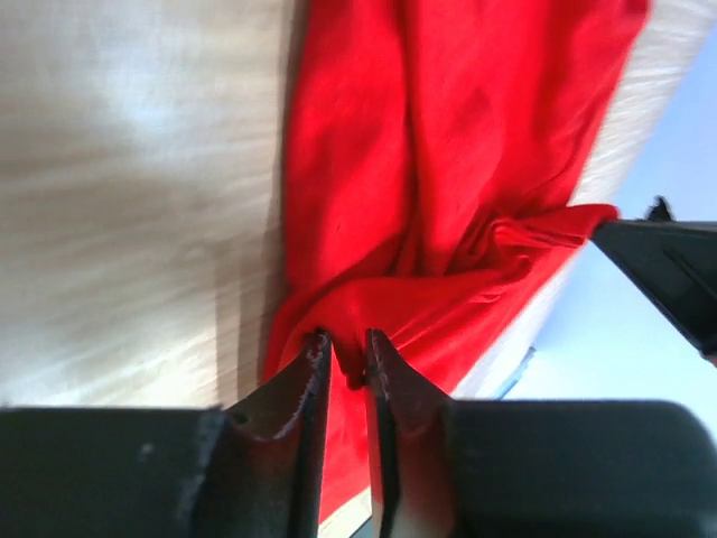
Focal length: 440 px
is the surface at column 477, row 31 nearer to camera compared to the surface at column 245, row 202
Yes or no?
No.
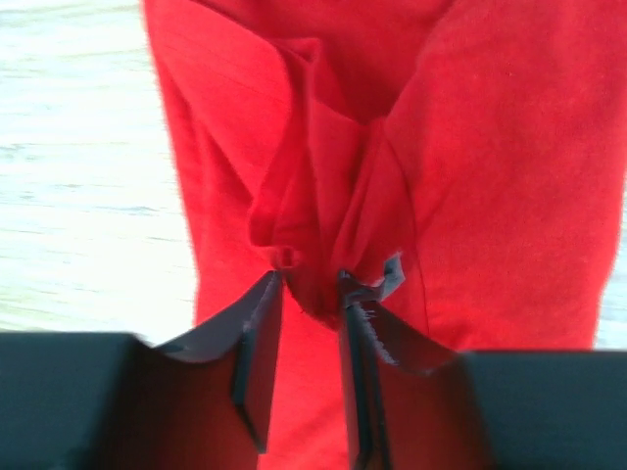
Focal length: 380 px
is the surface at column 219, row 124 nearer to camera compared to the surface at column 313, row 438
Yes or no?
Yes.
